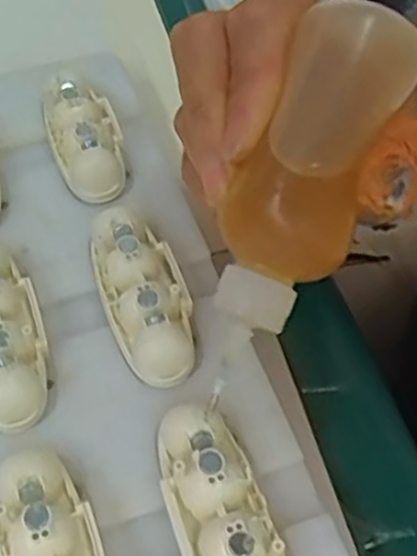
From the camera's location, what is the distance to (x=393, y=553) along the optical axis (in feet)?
0.719

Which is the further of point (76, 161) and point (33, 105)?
point (33, 105)

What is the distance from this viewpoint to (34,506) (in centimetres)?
18.6

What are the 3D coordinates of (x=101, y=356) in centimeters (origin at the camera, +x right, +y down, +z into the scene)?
(-3.3, 2.4, 22.6)

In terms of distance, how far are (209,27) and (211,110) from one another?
2.5 centimetres

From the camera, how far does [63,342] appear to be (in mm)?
229

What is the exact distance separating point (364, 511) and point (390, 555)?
1.3cm

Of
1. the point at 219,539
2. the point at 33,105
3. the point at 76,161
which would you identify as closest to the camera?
the point at 219,539

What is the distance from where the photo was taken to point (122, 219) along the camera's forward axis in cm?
23.8

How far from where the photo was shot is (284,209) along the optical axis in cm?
18.1

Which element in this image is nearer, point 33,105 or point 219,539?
point 219,539

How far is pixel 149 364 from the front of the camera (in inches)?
8.59

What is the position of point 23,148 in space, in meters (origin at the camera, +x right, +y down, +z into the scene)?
(-0.072, -0.050, 0.276)

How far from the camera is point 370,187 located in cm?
17.5

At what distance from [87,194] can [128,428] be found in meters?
0.085

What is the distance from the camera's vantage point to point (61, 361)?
8.85 inches

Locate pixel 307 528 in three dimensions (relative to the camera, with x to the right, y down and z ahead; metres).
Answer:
(0.025, 0.066, 0.202)

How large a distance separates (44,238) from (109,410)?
69mm

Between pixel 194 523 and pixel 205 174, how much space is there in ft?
0.304

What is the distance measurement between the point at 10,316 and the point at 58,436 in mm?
40

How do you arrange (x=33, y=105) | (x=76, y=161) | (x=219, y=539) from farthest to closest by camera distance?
(x=33, y=105), (x=76, y=161), (x=219, y=539)

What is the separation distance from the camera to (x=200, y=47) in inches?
7.97

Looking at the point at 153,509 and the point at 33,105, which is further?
the point at 33,105
